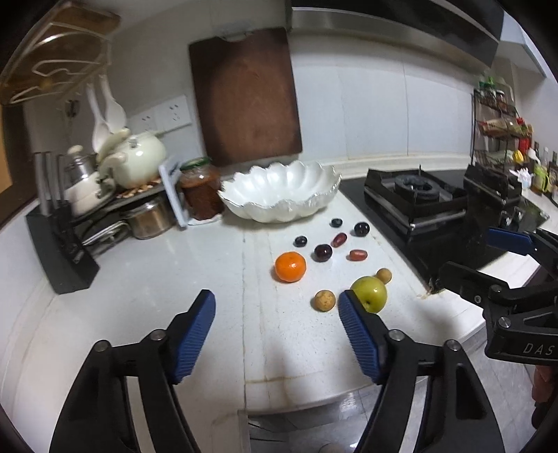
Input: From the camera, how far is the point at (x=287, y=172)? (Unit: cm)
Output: 59.7
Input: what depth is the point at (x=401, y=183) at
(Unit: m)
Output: 0.431
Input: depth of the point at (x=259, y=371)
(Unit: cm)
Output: 20.0
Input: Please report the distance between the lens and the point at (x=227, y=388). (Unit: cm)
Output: 18.4
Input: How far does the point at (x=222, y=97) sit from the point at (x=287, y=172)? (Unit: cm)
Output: 28.5
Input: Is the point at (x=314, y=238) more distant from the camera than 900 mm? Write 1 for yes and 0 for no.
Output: 0
